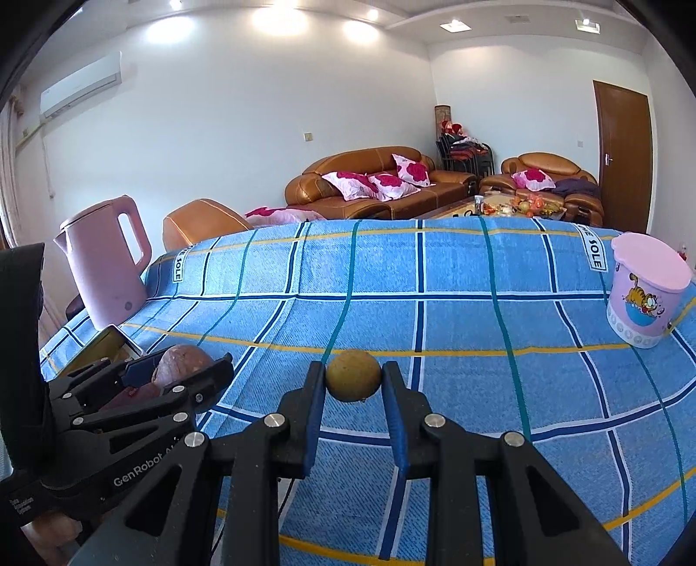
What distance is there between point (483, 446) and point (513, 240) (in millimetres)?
264

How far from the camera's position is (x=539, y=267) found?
241 mm

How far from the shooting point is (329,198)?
7.276 feet

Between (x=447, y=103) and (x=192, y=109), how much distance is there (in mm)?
3649

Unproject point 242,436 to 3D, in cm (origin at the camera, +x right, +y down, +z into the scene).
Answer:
(-3.2, 4.0, 6.6)

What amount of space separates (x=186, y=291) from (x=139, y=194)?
1983mm

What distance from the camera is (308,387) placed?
9.7 centimetres

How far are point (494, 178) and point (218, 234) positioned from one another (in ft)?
9.914

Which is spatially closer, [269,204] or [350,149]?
[269,204]

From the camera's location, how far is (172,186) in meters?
1.673

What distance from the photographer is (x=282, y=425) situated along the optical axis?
74 millimetres

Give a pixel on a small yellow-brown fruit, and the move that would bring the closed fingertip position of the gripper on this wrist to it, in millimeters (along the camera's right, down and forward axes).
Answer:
(353, 375), offset (0, -5, -21)

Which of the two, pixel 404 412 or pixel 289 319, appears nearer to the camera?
pixel 404 412

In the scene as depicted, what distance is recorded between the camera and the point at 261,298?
1.055 feet

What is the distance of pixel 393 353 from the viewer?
0.217 m

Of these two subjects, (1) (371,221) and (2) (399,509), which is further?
(1) (371,221)

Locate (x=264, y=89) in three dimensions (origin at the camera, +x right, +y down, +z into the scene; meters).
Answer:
(-0.813, -1.976, 1.835)

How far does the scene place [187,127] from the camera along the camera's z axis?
1.563 m
